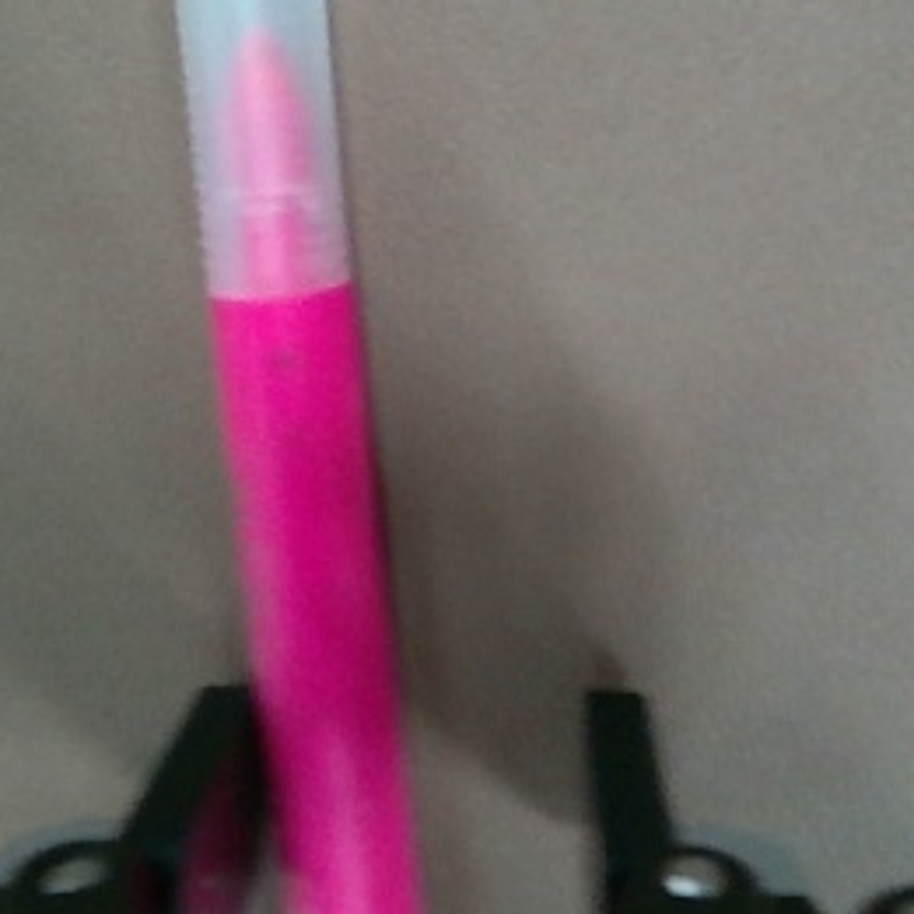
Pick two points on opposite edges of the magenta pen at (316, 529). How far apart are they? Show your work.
Real size ≈ 1.4 cm
Edges: (241, 538), (380, 523)
Size in the image = √((380 − 241)² + (538 − 523)²) = 140 px
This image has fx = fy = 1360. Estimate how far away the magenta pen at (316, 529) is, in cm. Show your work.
Distance = focal length × real size ÷ size in the image = 1360 × 1.4 ÷ 140 = 13.6 cm
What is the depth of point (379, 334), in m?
0.14
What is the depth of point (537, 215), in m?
0.14
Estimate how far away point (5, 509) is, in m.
0.15
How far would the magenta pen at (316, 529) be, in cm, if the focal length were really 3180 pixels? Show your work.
Distance = focal length × real size ÷ size in the image = 3180 × 1.4 ÷ 140 = 31.8 cm
